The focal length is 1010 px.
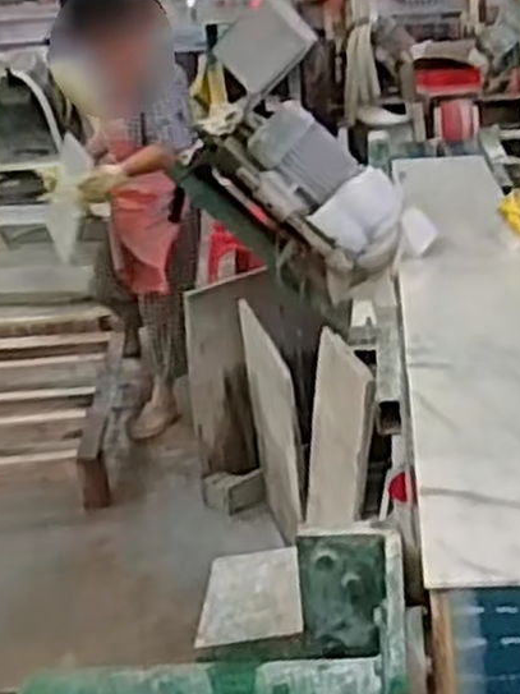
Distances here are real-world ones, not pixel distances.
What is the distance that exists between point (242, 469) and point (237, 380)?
0.795 ft

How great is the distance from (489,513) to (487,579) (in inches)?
5.50

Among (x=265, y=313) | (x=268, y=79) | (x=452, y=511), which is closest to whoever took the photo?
(x=452, y=511)

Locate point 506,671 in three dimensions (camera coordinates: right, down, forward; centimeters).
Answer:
(25.1, 33.1, 101.9)

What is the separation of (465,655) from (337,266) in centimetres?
134.3

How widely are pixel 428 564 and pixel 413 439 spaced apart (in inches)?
11.73

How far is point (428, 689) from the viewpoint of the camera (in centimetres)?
104.1

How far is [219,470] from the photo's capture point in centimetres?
273.0

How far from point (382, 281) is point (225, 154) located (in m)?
0.45

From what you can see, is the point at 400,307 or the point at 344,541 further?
the point at 400,307

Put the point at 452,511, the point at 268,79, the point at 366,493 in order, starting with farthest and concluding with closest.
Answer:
the point at 268,79, the point at 366,493, the point at 452,511

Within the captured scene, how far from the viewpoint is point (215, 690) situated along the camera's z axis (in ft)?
3.73

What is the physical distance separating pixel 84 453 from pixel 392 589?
66.80 inches

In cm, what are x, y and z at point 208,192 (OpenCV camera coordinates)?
(-11.7, -36.1, 238.5)

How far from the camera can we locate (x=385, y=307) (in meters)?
2.00

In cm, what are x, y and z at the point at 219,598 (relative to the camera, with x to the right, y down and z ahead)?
(-6.8, 43.2, 176.1)

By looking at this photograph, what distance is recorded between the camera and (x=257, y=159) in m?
2.18

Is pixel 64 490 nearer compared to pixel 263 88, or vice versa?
pixel 263 88

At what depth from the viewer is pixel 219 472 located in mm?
2724

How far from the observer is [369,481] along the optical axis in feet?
6.08

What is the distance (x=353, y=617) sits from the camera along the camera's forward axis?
4.281 ft

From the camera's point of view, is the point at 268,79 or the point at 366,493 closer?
the point at 366,493

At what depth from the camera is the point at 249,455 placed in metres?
2.73
